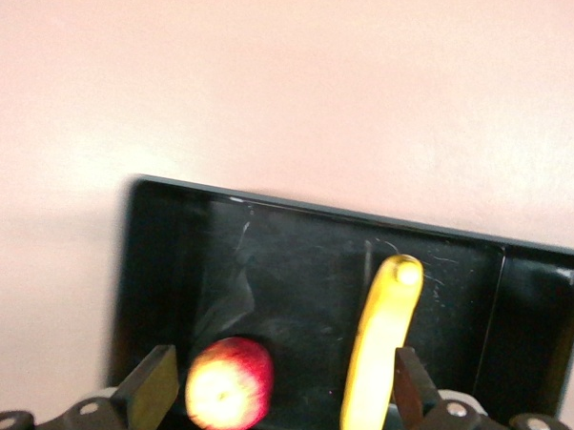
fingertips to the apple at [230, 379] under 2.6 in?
No.

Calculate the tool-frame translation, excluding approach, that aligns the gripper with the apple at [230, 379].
Left 5.1 cm / down 6.9 cm.

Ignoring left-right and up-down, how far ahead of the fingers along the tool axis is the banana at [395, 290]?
12.9 cm.

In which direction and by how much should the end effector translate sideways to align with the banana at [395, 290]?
Right 7.9 cm.

